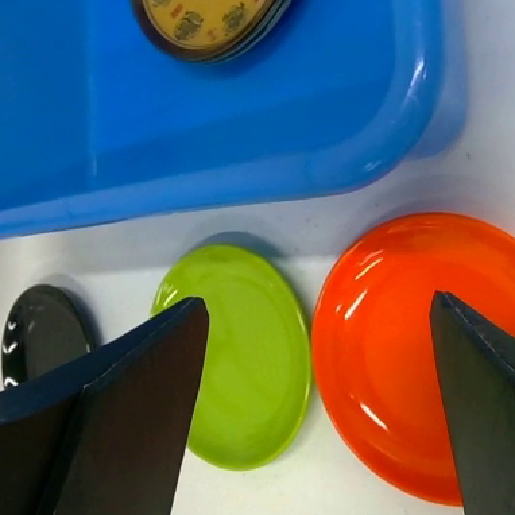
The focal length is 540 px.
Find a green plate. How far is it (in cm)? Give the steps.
Location: (255, 388)
Opposite edges: (209, 245), (268, 461)
Span in pixels = √((268 - 209)² + (461 - 245)²) = 224 px
True span ≈ 14.6 cm
Depth = focal length · true span / span in pixels = 540 · 14.6 / 224 = 35.2 cm
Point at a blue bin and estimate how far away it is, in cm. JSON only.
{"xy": [54, 122], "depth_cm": 43.3}
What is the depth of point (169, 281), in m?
0.388
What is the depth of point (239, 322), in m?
0.363
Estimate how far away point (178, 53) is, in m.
0.362
